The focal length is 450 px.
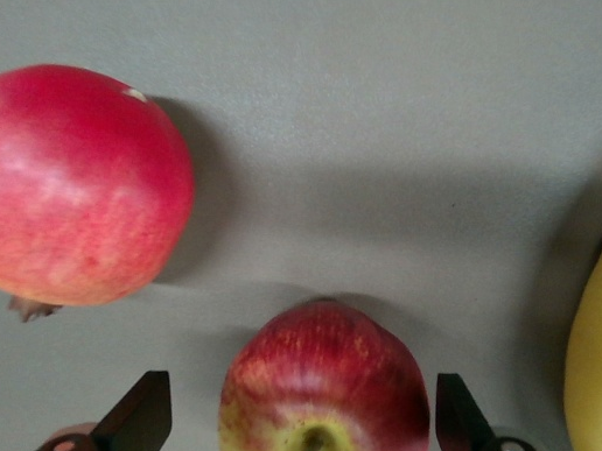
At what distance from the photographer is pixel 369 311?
7.68 inches

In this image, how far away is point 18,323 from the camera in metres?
0.216

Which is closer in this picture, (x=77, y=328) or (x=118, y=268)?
(x=118, y=268)

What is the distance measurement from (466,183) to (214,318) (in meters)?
0.124

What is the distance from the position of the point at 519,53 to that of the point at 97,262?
169 millimetres

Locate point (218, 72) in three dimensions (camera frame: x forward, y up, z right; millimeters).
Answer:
(187, 62, -33)

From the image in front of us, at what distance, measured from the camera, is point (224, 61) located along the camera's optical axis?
0.610 ft

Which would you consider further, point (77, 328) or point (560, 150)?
point (77, 328)

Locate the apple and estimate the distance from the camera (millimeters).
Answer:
[322, 409], 136 millimeters

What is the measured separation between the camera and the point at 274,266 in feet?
0.646

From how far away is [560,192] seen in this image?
0.583ft

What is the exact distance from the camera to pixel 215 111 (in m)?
0.190

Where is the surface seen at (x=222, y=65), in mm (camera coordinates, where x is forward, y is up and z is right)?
(186, 65, -32)

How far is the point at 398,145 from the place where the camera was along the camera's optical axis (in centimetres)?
18.3

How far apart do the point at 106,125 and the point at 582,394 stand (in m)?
0.190

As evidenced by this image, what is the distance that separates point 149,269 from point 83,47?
10.4 cm

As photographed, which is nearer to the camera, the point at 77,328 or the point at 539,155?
the point at 539,155

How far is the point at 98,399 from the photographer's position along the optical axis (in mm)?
217
